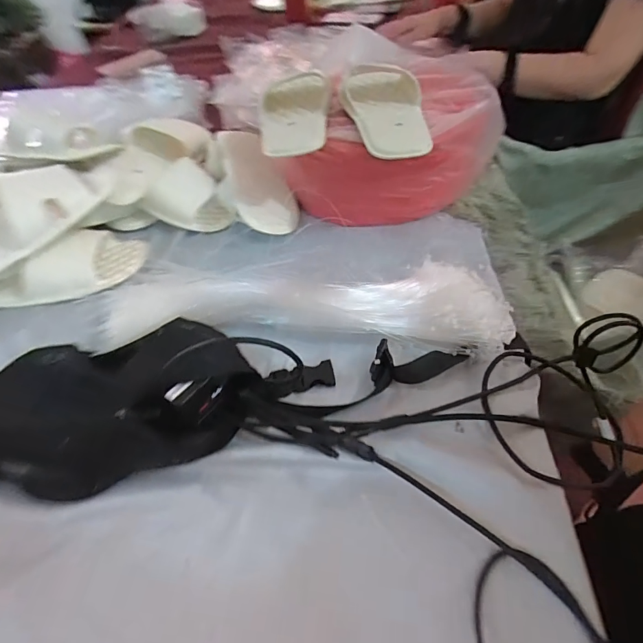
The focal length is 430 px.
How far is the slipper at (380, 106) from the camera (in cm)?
55.7
